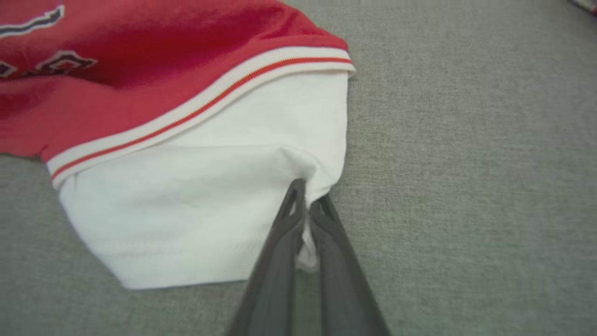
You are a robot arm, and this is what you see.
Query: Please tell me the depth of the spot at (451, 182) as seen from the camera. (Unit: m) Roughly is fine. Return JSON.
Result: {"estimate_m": 0.10}
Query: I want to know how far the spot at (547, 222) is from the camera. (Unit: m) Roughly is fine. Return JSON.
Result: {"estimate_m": 0.09}
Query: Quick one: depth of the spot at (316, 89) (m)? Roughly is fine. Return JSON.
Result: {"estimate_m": 0.12}
